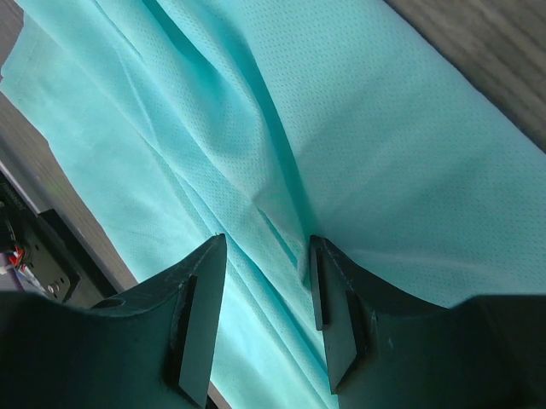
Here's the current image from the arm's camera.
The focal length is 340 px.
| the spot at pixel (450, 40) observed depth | 0.098 m |
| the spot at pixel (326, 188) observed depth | 0.135 m |
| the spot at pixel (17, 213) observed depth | 0.307 m |
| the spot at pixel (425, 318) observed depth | 0.043 m |
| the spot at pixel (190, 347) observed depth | 0.087 m |
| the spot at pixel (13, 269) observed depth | 0.361 m |
